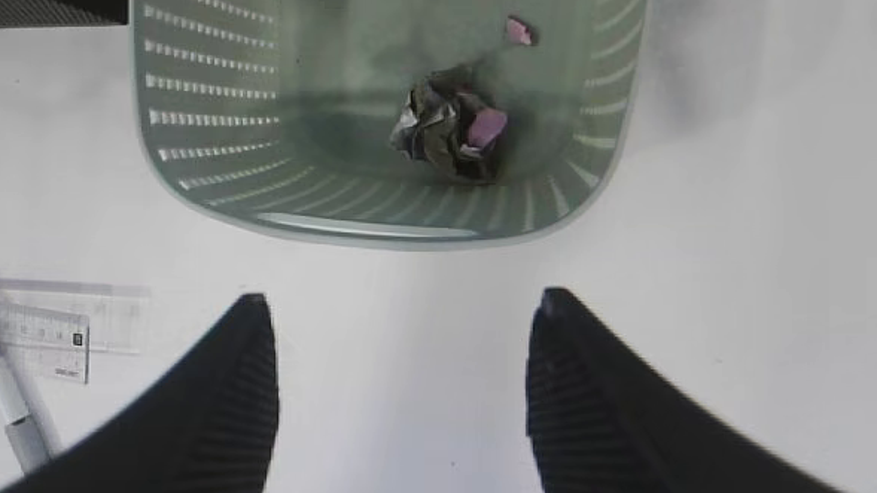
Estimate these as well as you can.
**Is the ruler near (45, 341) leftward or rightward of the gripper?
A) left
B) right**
A

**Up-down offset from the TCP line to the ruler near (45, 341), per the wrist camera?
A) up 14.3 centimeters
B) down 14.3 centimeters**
B

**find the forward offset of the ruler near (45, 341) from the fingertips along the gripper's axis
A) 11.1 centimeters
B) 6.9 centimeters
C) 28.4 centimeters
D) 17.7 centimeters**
D

